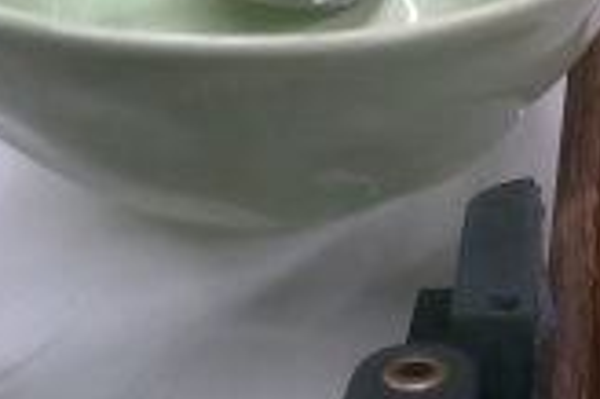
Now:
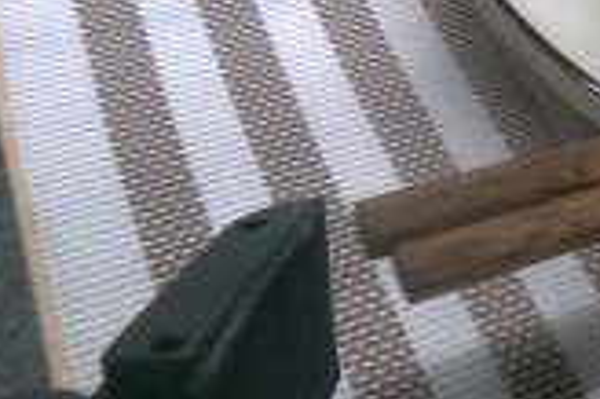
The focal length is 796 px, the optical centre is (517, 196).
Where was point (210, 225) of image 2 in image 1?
out of view
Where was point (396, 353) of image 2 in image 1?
out of view
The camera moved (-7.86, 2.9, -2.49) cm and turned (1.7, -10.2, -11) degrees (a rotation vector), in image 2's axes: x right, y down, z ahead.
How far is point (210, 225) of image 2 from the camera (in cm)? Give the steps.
Match in image 1: out of view, so can't triangulate
Depth ≈ 13.8 cm
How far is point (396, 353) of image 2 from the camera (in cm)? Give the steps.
Match in image 1: out of view, so can't triangulate
Depth ≈ 13.0 cm
